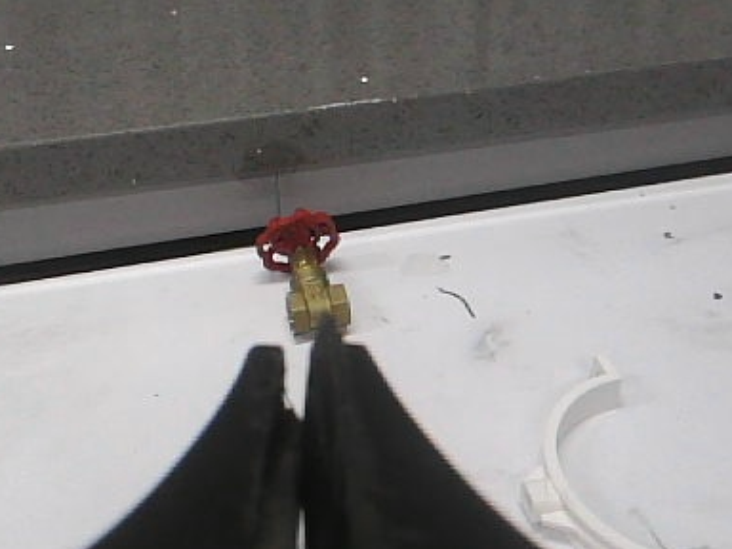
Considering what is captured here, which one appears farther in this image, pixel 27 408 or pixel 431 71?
pixel 431 71

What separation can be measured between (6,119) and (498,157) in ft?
1.04

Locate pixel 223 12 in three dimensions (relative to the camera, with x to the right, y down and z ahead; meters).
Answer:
(-0.109, -0.201, 0.701)

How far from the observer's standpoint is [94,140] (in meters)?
0.54

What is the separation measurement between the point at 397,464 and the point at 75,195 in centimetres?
50.7

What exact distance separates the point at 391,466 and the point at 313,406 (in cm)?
3.5

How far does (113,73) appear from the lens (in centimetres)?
61.1

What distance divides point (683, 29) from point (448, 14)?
16.4cm

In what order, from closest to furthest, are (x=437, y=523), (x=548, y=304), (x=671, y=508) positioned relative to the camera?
(x=437, y=523)
(x=671, y=508)
(x=548, y=304)

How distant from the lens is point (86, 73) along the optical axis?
2.006ft

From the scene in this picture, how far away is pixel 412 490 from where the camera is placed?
85 millimetres

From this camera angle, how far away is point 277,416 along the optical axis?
105 mm

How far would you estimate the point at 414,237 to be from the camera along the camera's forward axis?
621mm

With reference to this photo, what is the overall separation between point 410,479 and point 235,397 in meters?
0.03

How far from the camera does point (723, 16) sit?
0.68 m

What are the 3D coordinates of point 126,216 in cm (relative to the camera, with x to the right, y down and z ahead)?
(-15.2, -3.7, 58.5)

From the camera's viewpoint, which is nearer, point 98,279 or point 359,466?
point 359,466

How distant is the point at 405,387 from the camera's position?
0.51 m

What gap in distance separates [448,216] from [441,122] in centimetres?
7.4

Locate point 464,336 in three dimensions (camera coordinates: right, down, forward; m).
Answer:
(0.055, 0.035, 0.539)

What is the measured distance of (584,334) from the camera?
541 millimetres

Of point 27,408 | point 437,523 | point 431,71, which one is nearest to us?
point 437,523

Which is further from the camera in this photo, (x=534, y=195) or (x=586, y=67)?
(x=534, y=195)
